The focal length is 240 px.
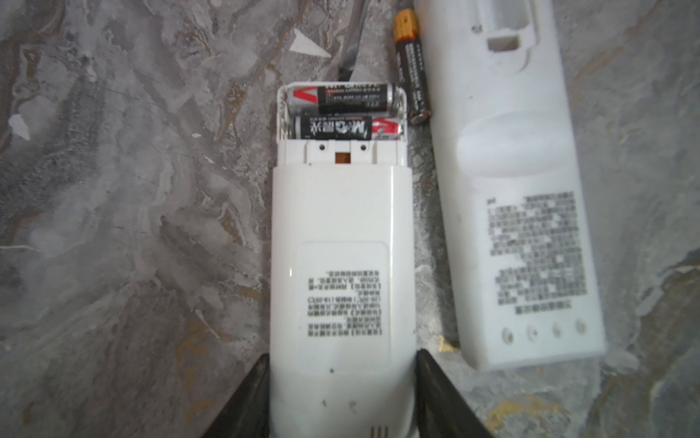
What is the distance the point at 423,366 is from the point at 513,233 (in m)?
0.05

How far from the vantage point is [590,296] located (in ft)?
0.28

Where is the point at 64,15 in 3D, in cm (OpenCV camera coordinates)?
(-12.7, -9.0, 11.2)

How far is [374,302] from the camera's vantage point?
0.282 feet

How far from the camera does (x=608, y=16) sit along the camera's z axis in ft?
0.36

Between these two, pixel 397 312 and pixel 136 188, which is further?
pixel 136 188

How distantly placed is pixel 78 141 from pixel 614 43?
0.795 feet

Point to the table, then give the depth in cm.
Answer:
(132,190), 10.7 cm

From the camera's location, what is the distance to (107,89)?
0.360 ft

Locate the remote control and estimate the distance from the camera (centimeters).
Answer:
(341,234), 8.7 centimeters

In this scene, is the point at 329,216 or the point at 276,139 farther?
the point at 276,139

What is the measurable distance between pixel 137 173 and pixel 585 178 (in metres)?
0.20

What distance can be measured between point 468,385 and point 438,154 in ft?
0.29

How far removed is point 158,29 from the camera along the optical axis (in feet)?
0.36

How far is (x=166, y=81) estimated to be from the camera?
110mm

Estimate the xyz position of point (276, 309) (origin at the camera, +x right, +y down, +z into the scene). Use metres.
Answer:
(-0.023, 0.027, 0.087)

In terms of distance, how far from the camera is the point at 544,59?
89 mm

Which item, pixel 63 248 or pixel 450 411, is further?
pixel 63 248

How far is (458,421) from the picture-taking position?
0.205 feet
